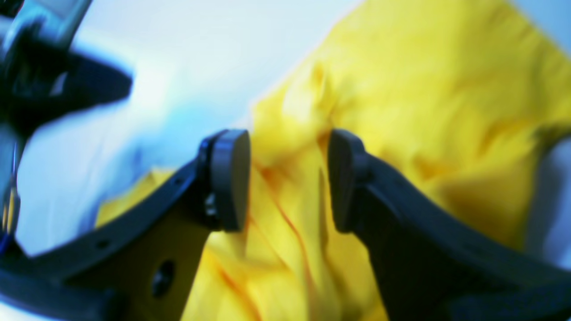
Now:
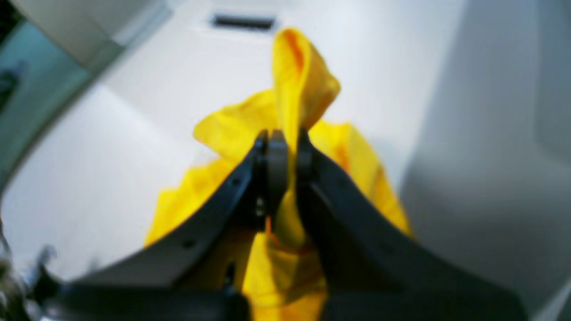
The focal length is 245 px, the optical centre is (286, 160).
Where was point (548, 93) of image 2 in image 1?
out of view
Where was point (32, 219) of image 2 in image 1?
[46, 171]
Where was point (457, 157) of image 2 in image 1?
out of view
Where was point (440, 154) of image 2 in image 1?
out of view
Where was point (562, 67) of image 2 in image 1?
out of view
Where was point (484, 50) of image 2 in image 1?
out of view
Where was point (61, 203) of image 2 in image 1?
[68, 147]
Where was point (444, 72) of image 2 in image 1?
out of view
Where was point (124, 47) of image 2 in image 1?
out of view
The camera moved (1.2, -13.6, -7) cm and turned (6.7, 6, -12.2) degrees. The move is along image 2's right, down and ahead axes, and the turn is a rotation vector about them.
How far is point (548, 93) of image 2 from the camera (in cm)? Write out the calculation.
Match in image 1: out of view, so can't triangulate
Estimated depth ≈ 31.8 cm
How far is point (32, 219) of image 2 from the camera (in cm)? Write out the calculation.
Match in image 1: (46, 171)
Lens distortion: small
With the camera's turn undone = (46, 171) rotated by (-6.7, -6, 12.2) degrees = (-10, 142)
Shift in y = 142 - 219 = -77 px
Pixels from centre = 142 - 160 = -18 px
Depth = (focal length · move down - pixels from centre · move ahead) / shift = (245 · (-13.6) - (-18) · (-7)) / (-77) = (-3332 - 126) / (-77) = -3458 / (-77) = 44.9 cm
